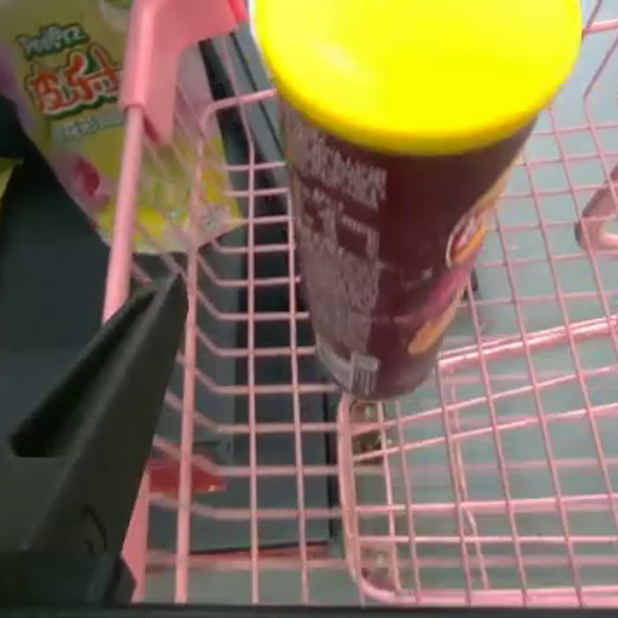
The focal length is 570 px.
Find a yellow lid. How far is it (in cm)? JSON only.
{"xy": [419, 77], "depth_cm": 10.9}
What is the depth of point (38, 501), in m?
0.067
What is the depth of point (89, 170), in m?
0.400
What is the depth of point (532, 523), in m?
0.779
